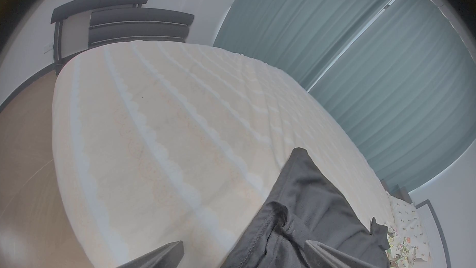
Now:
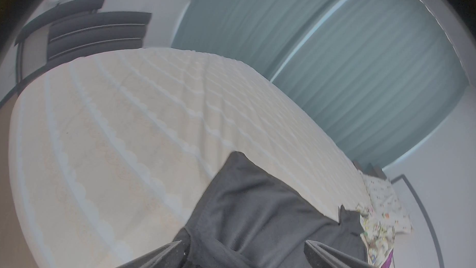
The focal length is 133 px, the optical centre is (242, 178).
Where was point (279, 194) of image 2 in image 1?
[329, 193]
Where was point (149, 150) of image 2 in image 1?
[229, 131]
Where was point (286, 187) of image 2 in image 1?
[335, 189]
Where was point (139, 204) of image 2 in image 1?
[225, 176]
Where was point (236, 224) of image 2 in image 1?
[304, 210]
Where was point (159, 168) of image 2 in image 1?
[239, 149]
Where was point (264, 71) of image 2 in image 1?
[301, 82]
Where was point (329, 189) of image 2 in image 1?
[363, 200]
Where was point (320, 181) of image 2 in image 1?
[356, 192]
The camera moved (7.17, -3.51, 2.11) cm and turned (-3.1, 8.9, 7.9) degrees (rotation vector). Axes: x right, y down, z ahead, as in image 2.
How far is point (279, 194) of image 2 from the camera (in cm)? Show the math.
Match in image 1: (329, 193)
Lens distortion: too large to triangulate
Depth by eye ≈ 24.1 cm
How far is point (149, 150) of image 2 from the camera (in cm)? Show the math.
Match in image 1: (229, 131)
Lens distortion: too large to triangulate
Depth by eye ≈ 16.1 cm
